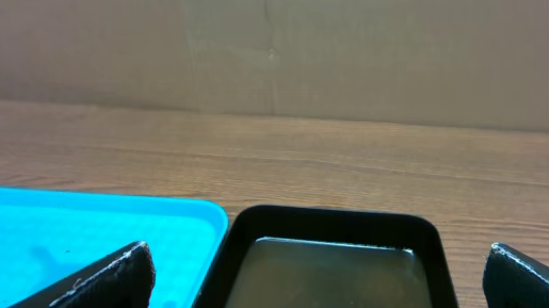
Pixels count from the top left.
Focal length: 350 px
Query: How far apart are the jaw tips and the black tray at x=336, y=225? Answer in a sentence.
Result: The black tray at x=336, y=225 is located 0.25 meters from the end effector's fingertips.
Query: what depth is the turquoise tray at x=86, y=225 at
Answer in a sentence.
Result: The estimated depth of the turquoise tray at x=86, y=225 from the camera is 0.37 meters.
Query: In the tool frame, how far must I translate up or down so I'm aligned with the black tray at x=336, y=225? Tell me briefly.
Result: It's 0.15 meters down.
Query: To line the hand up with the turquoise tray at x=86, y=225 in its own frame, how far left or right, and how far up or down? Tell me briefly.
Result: Shift 0.25 meters to the left and 0.18 meters down.
